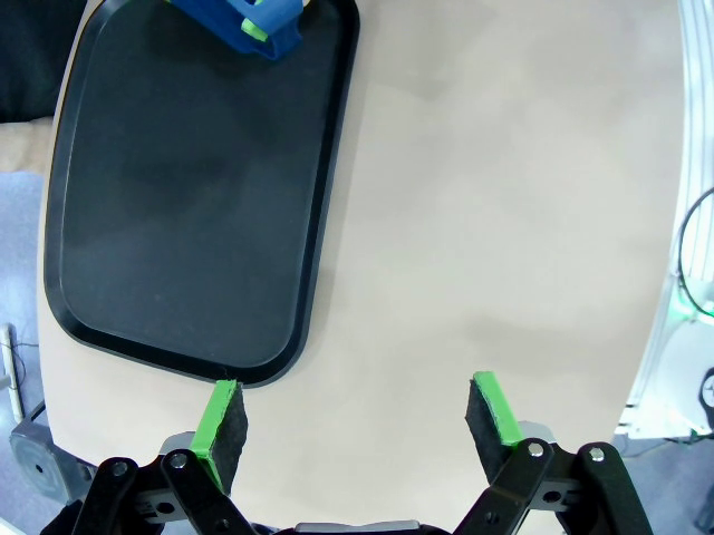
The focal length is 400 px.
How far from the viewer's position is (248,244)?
0.305 m

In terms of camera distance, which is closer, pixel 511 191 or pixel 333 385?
pixel 511 191

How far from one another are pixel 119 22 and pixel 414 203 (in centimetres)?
32.3

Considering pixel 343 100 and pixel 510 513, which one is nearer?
pixel 510 513

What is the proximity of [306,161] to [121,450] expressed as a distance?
1.139 ft

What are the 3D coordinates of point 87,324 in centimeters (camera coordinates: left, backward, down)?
(25.5, -32.4, 4.8)

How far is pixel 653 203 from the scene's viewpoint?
0.936 ft

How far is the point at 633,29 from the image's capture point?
0.853 feet

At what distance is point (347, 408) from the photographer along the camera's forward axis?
1.067 ft

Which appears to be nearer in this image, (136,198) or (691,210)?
(136,198)

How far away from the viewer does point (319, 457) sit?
334 millimetres

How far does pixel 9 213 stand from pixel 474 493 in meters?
1.851

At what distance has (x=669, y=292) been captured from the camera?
423 mm

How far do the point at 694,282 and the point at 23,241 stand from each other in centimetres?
199.3

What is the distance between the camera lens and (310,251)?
30.1cm

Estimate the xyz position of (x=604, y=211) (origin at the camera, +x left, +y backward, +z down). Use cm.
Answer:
(-20.6, -29.0, -5.3)

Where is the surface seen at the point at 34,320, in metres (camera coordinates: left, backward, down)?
(1.335, -1.291, 0.189)

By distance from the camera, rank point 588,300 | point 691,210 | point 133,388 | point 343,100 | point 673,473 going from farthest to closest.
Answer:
point 673,473 > point 691,210 > point 133,388 > point 588,300 > point 343,100

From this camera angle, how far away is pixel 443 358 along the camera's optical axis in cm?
31.5

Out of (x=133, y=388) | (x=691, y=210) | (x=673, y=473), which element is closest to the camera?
(x=133, y=388)

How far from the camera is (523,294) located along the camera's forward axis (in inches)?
11.96

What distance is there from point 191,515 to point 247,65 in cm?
30.8

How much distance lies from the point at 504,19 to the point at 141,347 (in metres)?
0.418
